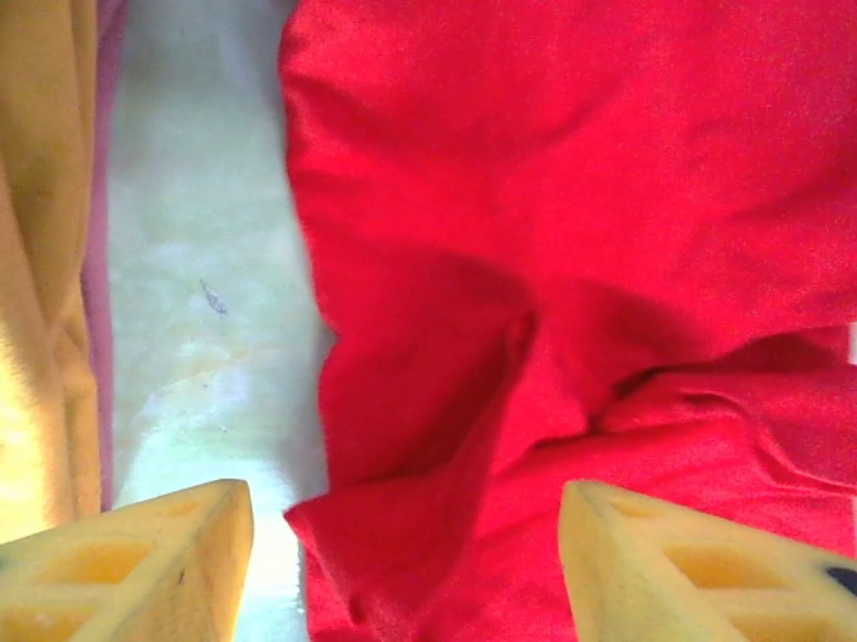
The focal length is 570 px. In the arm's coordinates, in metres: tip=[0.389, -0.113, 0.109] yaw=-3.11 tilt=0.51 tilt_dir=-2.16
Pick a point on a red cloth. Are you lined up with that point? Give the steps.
Red cloth: at (575, 165)
Spot straight below the gripper: (323, 366)
Gap right in the picture: about 0.081 m
Gap up in the picture: about 0.063 m
Picture right, in the arm's axes = (cos(yaw), sin(yaw)) = (cos(-3.11), sin(-3.11)) = (-1.000, -0.032)
Picture up, in the arm's axes = (-sin(yaw), cos(yaw)) = (0.032, -1.000)
Move = gap right * picture right + gap up * picture up = 0.081 * (-1.000, -0.032) + 0.063 * (0.032, -1.000) = (-0.079, -0.066) m
New position = tip + move = (0.389, -0.113) + (-0.079, -0.066) = (0.310, -0.179) m
Distance to move = sqrt((-0.079)^2 + (-0.066)^2) = 0.103 m
Lined up (within 0.02 m)? 0.103 >= 0.02, so no
